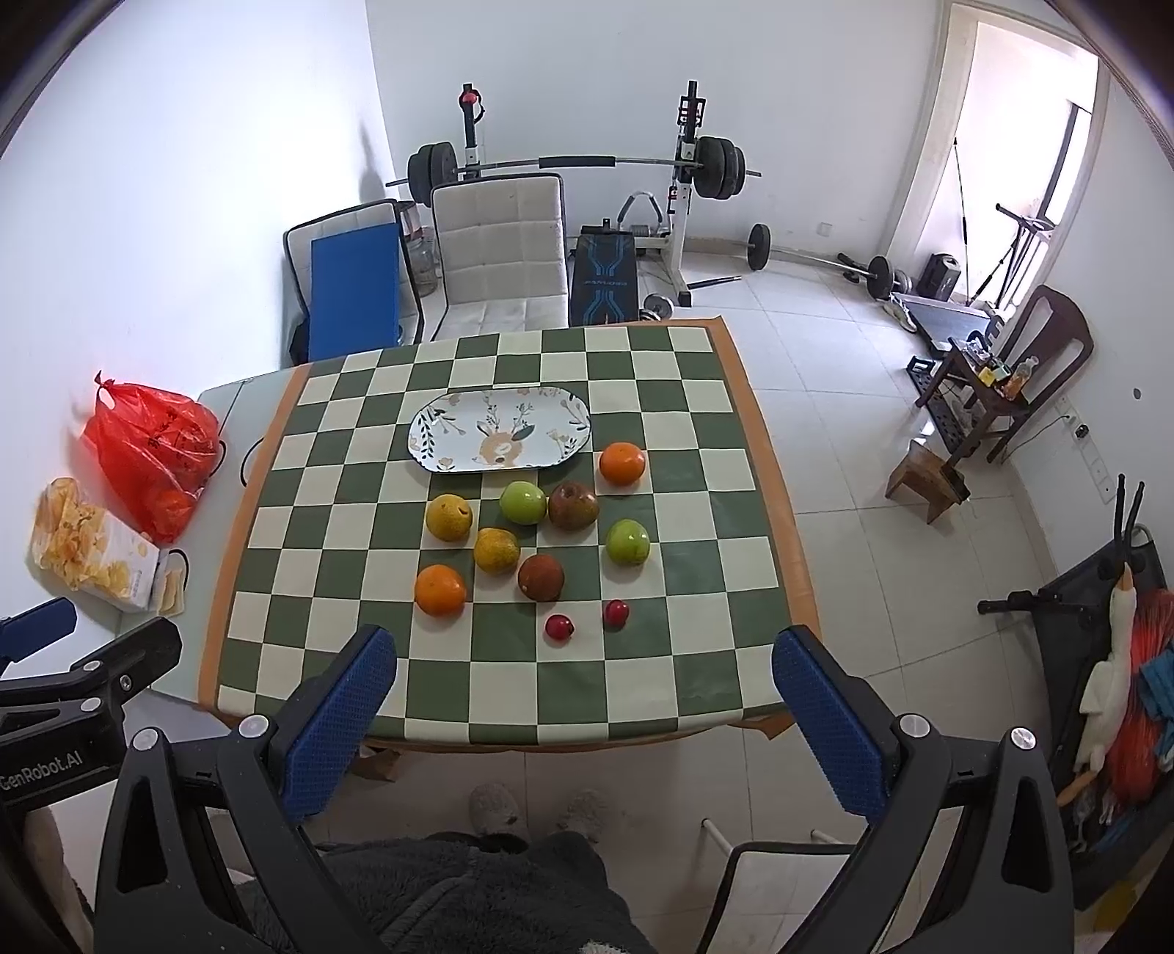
If a camera held a short fixed distance away must tile images to capture a whole object, which of the oval plate located at x=495, y=428 or the orange located at x=442, y=594 would need fewer tiles? Answer: the orange
Comparing the oval plate located at x=495, y=428 with the orange located at x=442, y=594, is it an error to call the oval plate located at x=495, y=428 the larger one? Answer: no
